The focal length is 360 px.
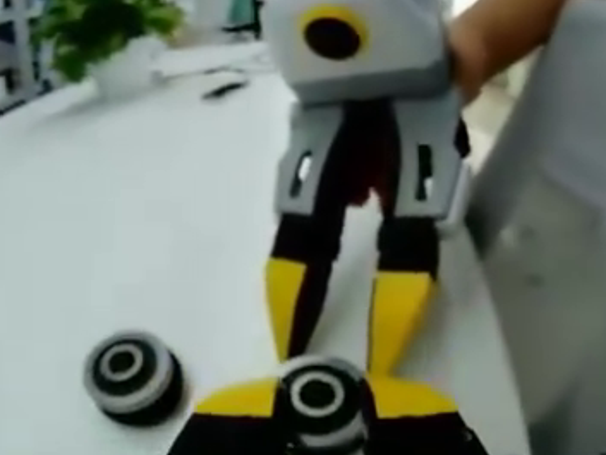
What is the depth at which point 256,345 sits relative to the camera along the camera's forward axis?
0.545 feet

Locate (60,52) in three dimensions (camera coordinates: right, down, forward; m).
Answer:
(-0.512, -0.356, 0.574)

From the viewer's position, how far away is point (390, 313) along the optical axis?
0.433 ft

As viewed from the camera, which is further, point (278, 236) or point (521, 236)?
point (521, 236)

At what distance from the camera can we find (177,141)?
41.9 centimetres

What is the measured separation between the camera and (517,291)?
19.6 cm

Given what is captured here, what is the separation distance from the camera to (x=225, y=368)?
15.5cm

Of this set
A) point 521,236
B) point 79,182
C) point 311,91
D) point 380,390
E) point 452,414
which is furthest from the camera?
point 79,182

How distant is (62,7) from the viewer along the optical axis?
540 millimetres

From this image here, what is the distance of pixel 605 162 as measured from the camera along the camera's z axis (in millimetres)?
156

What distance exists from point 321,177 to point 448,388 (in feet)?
0.37

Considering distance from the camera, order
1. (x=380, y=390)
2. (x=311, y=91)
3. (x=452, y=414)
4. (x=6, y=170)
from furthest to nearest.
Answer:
1. (x=6, y=170)
2. (x=311, y=91)
3. (x=380, y=390)
4. (x=452, y=414)

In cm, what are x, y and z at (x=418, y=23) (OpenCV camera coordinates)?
(4.4, -7.8, 11.9)

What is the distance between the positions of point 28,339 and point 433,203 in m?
0.22

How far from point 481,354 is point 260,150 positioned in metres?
0.30

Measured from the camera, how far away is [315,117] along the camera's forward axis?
0.18 metres

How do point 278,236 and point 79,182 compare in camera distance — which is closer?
point 278,236

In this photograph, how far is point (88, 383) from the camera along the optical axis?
123 mm

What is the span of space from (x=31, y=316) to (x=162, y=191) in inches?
6.46

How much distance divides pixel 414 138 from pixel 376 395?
104 millimetres

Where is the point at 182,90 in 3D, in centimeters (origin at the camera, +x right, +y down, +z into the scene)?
(-25.6, -28.7, 70.2)

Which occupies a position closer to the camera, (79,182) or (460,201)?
(460,201)

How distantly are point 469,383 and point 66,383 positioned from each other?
0.19 meters
